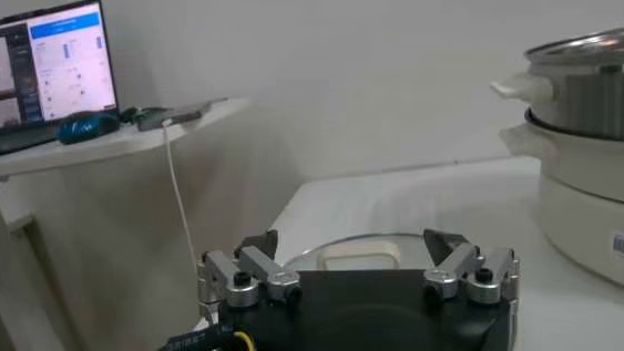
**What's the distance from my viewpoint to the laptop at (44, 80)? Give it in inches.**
Estimated at 29.7 in.

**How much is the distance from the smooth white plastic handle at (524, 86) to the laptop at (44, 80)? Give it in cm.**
89.1 cm

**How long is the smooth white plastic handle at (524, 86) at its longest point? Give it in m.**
Somewhere around 0.058 m.

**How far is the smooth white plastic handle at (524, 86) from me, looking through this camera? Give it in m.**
Roughly 0.361 m from the viewpoint.

